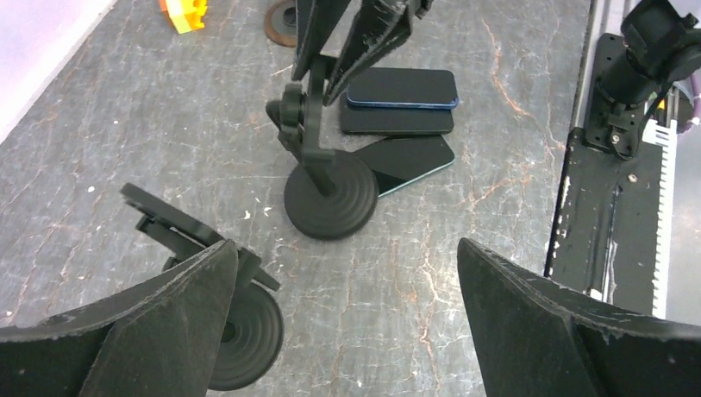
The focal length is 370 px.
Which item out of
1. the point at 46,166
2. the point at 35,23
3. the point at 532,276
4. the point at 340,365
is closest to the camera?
the point at 532,276

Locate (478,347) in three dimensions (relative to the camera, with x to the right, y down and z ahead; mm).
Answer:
(42, 49, 122)

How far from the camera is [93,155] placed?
48.3 cm

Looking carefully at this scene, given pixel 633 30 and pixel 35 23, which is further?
pixel 35 23

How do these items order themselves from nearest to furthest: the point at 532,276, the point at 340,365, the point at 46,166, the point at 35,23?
the point at 532,276 → the point at 340,365 → the point at 46,166 → the point at 35,23

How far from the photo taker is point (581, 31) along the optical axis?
55.7 cm

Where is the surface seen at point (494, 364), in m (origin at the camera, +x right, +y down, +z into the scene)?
(0.042, 0.049, 0.108)

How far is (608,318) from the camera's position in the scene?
73mm

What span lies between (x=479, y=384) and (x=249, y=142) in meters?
0.390

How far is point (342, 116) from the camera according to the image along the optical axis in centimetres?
48.8

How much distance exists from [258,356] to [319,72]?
287mm

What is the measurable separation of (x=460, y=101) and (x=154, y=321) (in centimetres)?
49.6

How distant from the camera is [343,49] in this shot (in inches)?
9.06

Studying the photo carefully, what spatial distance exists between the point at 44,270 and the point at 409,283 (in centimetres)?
42.0

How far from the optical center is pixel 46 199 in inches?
18.13

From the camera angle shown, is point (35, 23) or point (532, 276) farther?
point (35, 23)

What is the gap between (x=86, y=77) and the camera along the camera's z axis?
0.530 m

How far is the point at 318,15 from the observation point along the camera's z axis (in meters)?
0.226

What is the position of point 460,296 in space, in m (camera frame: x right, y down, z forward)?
(0.122, 0.109, 0.415)

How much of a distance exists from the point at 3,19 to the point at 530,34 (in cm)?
71.5

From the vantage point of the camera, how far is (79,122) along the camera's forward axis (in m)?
0.502

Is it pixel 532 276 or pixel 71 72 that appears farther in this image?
pixel 71 72

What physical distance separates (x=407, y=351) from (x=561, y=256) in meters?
0.212
